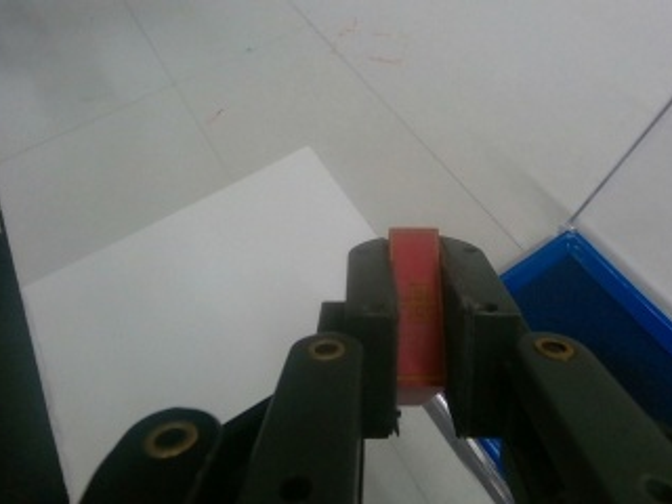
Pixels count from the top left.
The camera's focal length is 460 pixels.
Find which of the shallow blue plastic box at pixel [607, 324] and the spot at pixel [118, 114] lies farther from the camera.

the spot at pixel [118, 114]

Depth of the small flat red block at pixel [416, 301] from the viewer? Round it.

9 centimetres

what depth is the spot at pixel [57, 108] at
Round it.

27 centimetres

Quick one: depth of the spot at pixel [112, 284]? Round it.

21 centimetres

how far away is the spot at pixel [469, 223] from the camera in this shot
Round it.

20 centimetres

